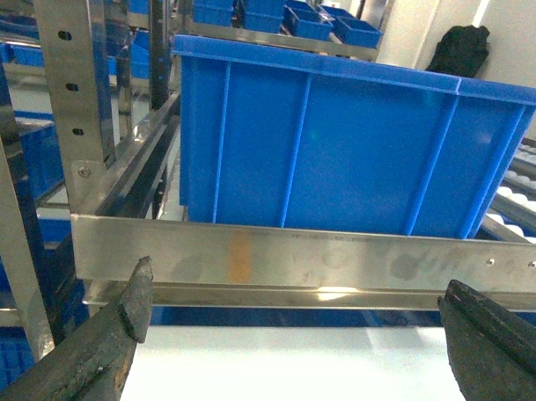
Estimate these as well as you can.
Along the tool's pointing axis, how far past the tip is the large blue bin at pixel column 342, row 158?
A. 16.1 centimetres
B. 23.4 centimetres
B
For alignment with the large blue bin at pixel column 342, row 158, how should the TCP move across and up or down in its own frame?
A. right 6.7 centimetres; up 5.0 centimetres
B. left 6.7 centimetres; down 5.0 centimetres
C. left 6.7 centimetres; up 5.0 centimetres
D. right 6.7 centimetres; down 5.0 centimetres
D
